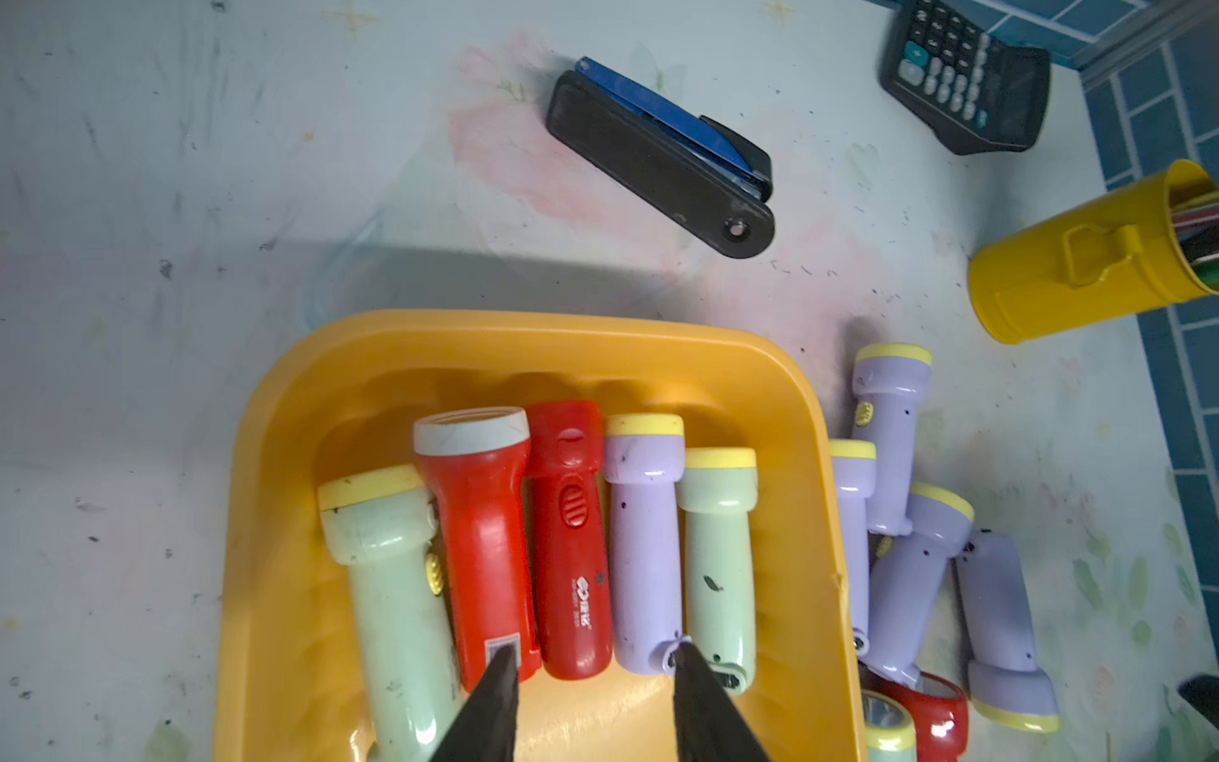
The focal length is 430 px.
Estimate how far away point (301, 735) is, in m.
0.169
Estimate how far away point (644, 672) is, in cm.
20.6
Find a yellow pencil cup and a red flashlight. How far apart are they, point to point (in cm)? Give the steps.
Yellow pencil cup: at (1094, 265), depth ≈ 31.0 cm
Red flashlight: at (565, 424), depth ≈ 20.1 cm
Gap across the image ≈ 39.0 cm
Depth gap = 31.0 − 20.1 = 10.9 cm
Distance = √(gap across the image² + depth gap²) = √(39.0² + 10.9²) = 40.5 cm
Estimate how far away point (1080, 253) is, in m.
0.317
